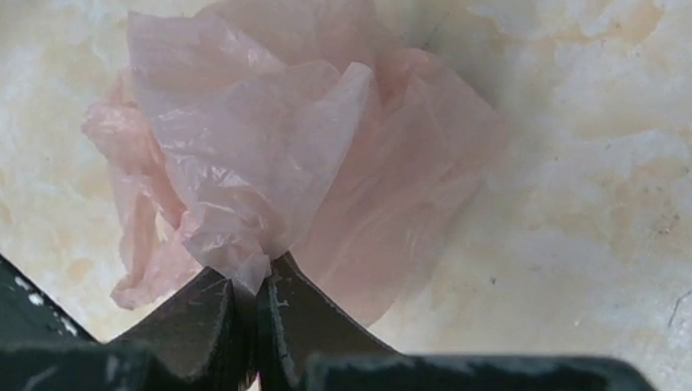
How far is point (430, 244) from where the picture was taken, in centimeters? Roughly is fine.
Approximately 27cm.
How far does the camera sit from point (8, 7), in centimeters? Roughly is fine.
Around 36cm.
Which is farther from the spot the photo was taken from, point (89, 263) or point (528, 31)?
Point (89, 263) is the more distant one.
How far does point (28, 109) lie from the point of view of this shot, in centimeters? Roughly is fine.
Its depth is about 35cm.
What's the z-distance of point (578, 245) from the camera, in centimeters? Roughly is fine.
25cm or so.
